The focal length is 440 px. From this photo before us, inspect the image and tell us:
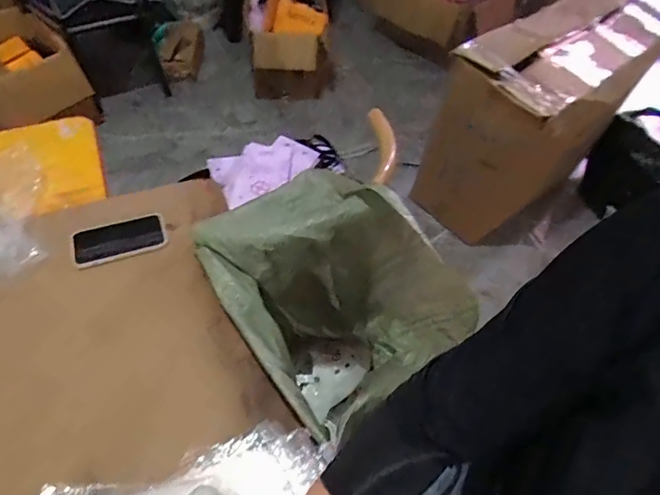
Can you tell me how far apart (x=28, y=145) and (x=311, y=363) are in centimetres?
78.4

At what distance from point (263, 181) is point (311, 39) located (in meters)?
0.98

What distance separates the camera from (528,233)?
1.61m

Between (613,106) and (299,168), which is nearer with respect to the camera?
(299,168)

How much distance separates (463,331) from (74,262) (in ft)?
2.21

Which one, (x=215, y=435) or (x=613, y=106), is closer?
(x=215, y=435)

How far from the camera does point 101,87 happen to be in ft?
5.68

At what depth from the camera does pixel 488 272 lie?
4.806 feet

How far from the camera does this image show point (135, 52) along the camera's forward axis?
1.74 metres

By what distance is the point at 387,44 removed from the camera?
6.866 feet

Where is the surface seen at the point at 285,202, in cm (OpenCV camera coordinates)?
(-8.1, -8.2, 79.9)

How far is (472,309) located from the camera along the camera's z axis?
70.8 centimetres

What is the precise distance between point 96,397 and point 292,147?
0.67 metres

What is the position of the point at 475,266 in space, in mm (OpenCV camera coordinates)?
(491, 65, 1464)

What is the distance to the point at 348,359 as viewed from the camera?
1088 mm

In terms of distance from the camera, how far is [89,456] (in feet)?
2.12

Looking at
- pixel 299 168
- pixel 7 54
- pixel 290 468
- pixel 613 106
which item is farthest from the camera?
pixel 7 54

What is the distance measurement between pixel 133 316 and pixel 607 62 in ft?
5.08

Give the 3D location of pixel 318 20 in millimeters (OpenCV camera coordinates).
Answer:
(-42, -858, 1645)

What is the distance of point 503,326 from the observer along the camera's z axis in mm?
303

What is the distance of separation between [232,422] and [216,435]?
0.03m

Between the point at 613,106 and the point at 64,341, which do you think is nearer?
the point at 64,341

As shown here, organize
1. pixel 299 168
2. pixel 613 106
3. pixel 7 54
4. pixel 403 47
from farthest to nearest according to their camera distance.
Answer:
pixel 403 47, pixel 7 54, pixel 613 106, pixel 299 168
